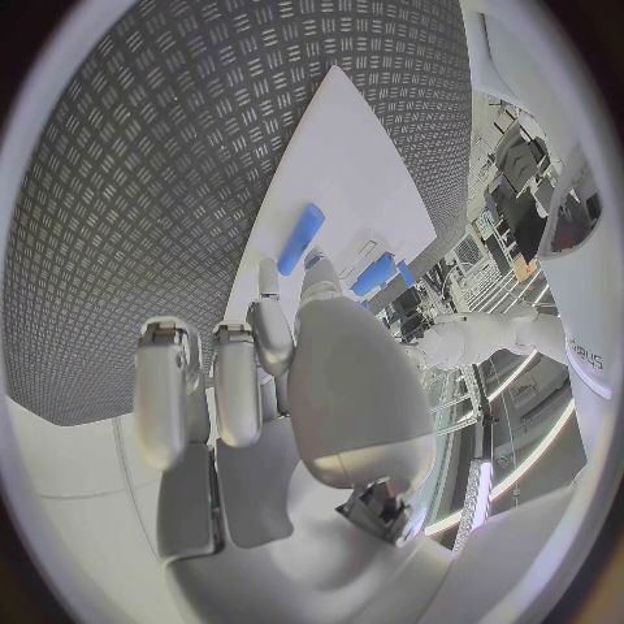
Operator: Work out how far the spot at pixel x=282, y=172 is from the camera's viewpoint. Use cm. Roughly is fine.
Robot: 9 centimetres
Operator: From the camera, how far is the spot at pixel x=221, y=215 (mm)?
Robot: 93 millimetres
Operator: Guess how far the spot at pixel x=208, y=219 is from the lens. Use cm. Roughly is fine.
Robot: 9 centimetres
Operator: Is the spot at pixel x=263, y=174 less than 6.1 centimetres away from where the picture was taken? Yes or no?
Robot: no
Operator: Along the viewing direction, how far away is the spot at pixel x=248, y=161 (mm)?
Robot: 77 millimetres
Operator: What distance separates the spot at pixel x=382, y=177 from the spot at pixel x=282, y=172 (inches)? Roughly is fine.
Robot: 3 inches
